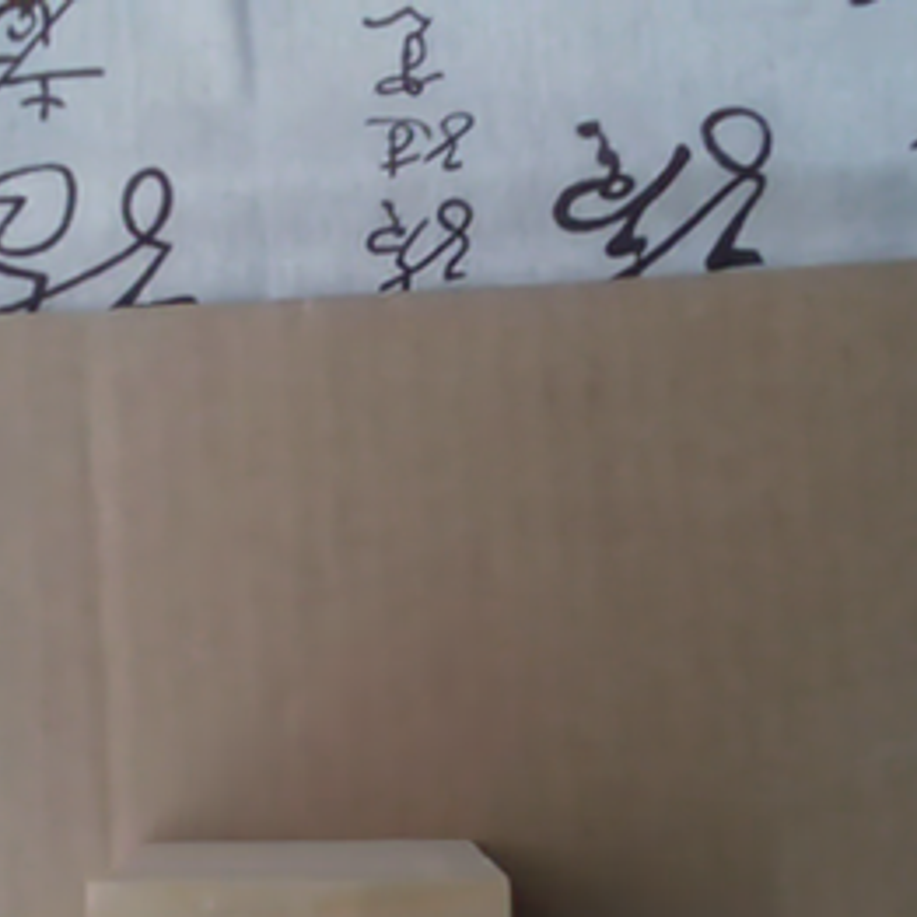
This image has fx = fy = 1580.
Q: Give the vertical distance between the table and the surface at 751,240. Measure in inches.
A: Its height is 0.0 inches.
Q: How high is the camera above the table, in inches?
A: It's 11.2 inches up.
